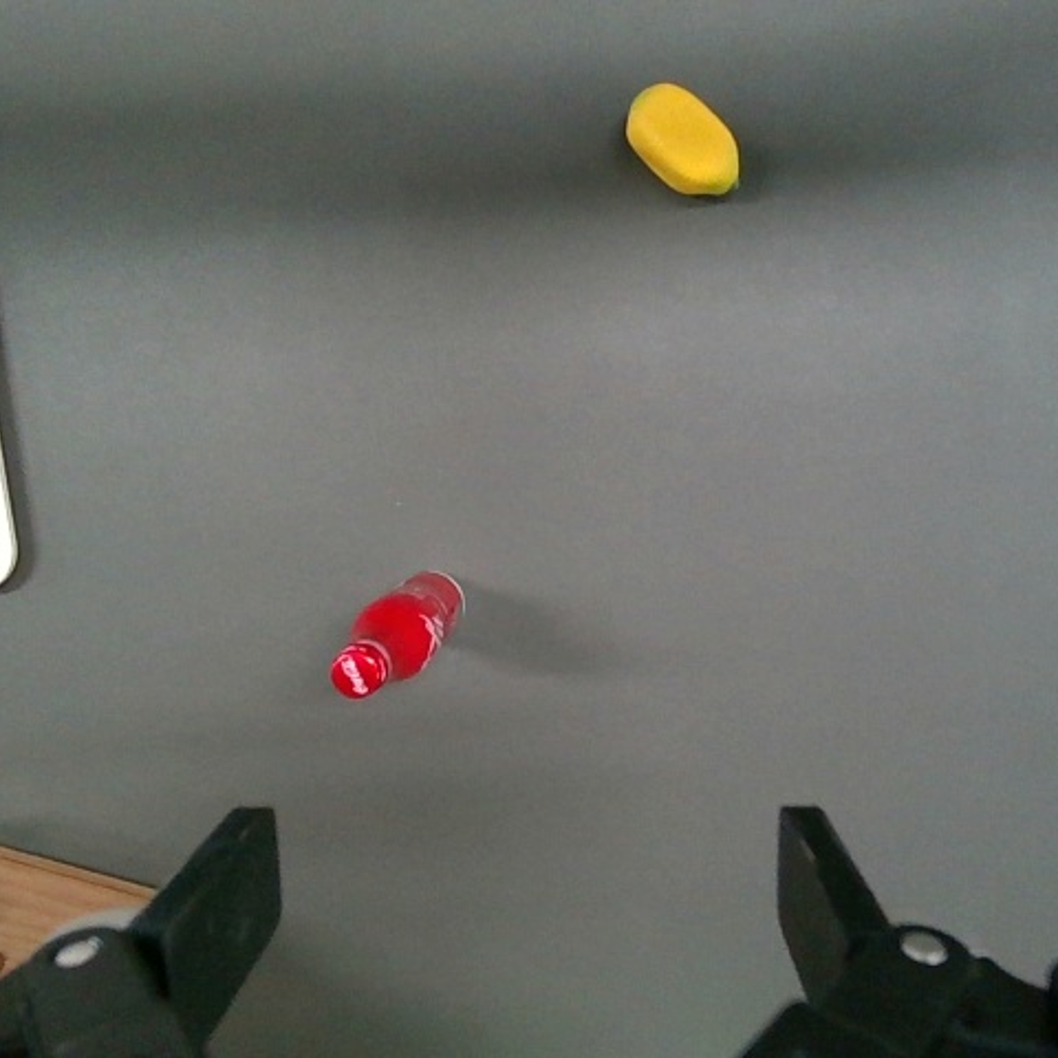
What is the camera-relative position of the small red bottle, in m, with the axes x right, y up, z forward?
[-0.101, -0.065, 0.491]
